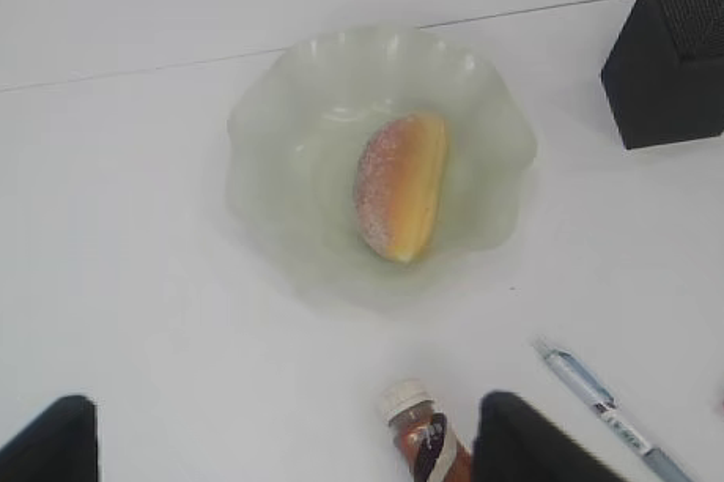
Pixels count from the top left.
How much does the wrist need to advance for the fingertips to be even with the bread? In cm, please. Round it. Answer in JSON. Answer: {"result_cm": 41}
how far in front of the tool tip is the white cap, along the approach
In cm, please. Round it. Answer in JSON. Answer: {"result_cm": 33}
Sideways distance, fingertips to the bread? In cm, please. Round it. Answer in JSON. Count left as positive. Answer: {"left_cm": -8}
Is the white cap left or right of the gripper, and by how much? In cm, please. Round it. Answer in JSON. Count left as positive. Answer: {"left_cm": -8}
